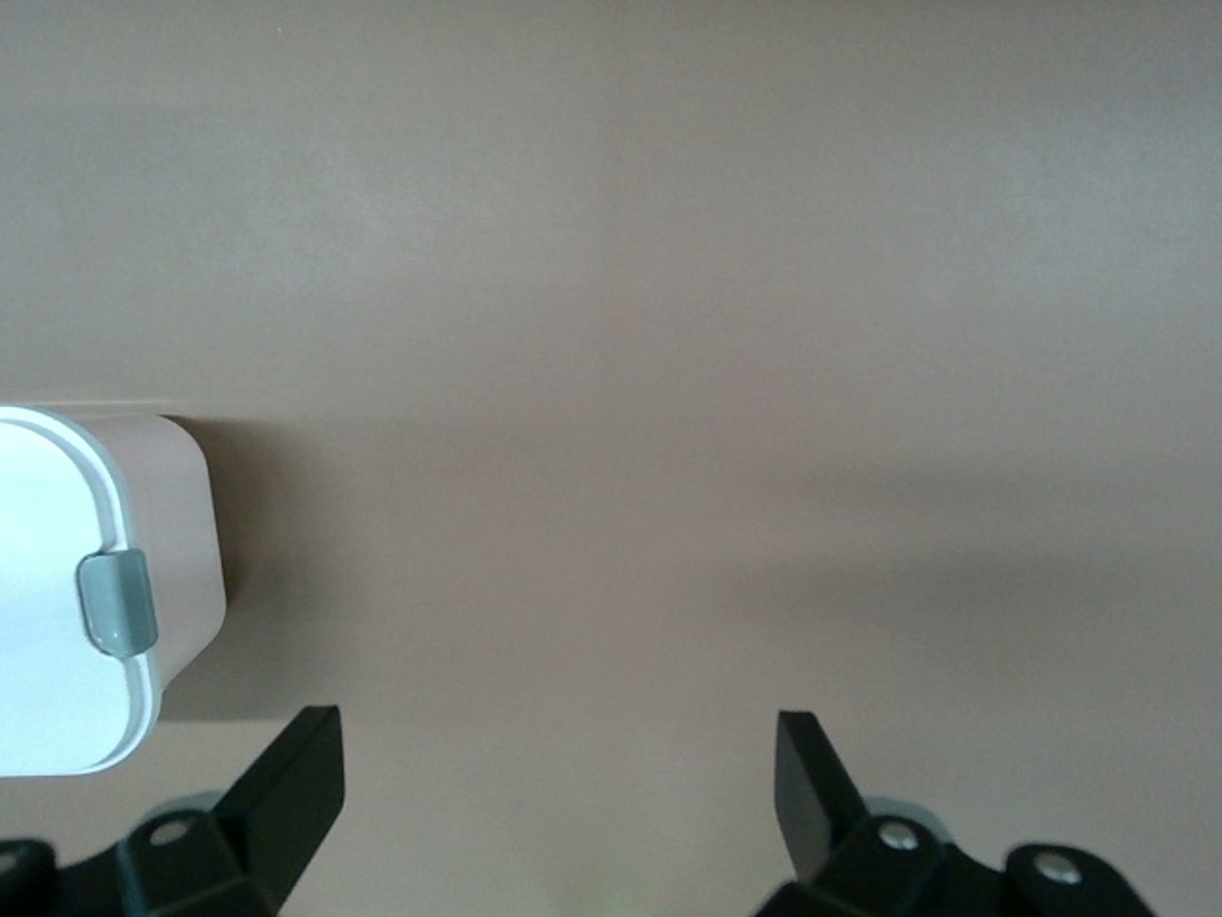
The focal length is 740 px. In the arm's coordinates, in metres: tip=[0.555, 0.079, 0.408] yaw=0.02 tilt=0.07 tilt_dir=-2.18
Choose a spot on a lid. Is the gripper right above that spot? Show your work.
Lid: at (79, 625)
Spot straight below the gripper: (618, 447)
Gap right in the image: about -0.324 m
Gap up in the image: about -0.084 m
Image right, in the arm's axes = (cos(yaw), sin(yaw)) = (cos(0.02), sin(0.02)) = (1.000, 0.020)
Image up, in the arm's axes = (-sin(yaw), cos(yaw)) = (-0.020, 1.000)
Move = gap right * image right + gap up * image up = -0.324 * (1.000, 0.020) + (-0.084) * (-0.020, 1.000) = (-0.322, -0.090) m
Goal = tip + move = (0.555, 0.079) + (-0.322, -0.090) = (0.233, -0.011) m
Length of the move = sqrt((-0.322)^2 + (-0.090)^2) = 0.334 m
Lined up (within 0.02 m)? 0.334 >= 0.02, so no
